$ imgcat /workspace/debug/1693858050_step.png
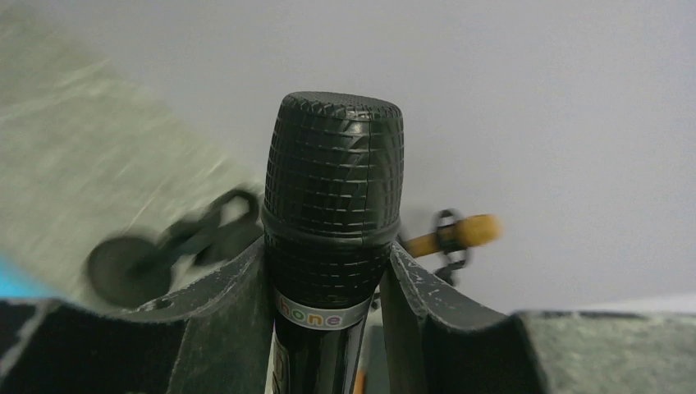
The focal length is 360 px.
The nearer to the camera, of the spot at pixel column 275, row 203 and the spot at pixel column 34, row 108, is the spot at pixel column 275, row 203.
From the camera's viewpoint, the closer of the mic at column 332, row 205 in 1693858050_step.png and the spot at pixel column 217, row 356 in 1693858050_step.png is the spot at pixel column 217, row 356 in 1693858050_step.png.
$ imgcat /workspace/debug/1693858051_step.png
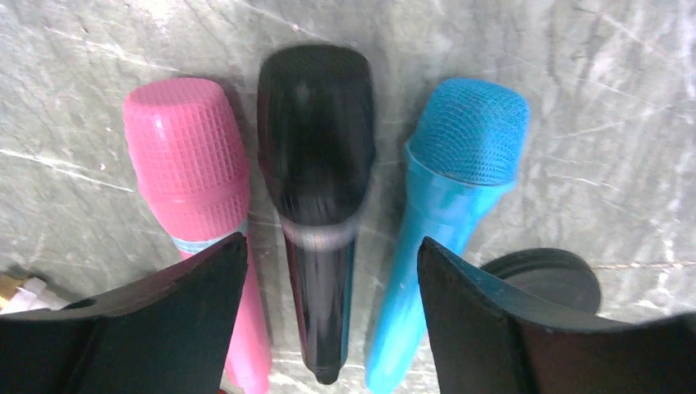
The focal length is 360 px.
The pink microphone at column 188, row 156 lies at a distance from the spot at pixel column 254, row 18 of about 2.5 in.
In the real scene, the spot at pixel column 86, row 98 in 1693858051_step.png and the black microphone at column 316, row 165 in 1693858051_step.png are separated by 4.5 in, point to point.
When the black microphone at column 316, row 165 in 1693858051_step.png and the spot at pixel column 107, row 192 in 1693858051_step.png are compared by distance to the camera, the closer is the black microphone at column 316, row 165 in 1693858051_step.png.
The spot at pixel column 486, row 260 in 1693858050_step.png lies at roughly 30.9 in from the camera.
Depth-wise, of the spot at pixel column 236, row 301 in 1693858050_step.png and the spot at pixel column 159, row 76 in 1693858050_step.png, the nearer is the spot at pixel column 236, row 301 in 1693858050_step.png.
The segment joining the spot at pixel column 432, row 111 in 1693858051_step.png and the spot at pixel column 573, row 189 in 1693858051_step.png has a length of 4.6 in.
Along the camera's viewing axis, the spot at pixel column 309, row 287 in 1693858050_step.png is 4.4 in out.
